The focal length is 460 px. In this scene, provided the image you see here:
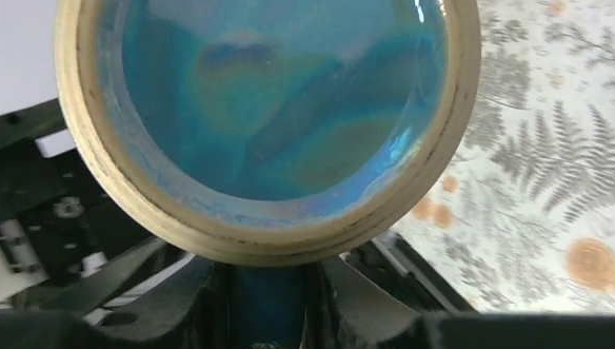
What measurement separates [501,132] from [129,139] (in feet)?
1.488

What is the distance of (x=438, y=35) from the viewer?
88 millimetres

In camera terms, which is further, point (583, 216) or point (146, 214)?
point (583, 216)

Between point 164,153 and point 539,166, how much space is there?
0.421m

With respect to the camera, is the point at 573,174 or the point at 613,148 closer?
the point at 613,148

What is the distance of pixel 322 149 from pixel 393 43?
2.4 cm

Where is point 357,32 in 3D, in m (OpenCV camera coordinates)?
(0.009, -0.027, 0.087)

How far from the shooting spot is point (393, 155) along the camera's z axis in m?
0.091

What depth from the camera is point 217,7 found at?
0.276ft

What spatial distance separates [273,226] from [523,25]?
1.477 feet

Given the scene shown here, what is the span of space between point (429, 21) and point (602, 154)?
0.363m

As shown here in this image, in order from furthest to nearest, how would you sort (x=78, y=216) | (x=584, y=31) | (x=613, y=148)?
(x=584, y=31), (x=613, y=148), (x=78, y=216)

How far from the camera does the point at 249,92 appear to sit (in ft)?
0.285

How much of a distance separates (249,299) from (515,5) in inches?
18.21

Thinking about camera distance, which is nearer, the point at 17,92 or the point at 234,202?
the point at 234,202

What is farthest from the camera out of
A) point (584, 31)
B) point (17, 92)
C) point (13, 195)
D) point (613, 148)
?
point (17, 92)

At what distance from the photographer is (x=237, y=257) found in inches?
3.44

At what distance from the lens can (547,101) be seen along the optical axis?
0.428 meters

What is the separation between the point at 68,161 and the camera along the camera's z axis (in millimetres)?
297

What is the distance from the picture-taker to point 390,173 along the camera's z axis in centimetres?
9.0

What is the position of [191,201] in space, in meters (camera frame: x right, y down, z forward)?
(-0.022, 0.005, 0.086)

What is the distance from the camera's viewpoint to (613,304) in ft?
1.214

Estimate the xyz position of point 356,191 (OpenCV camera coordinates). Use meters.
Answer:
(0.009, 0.003, 0.091)
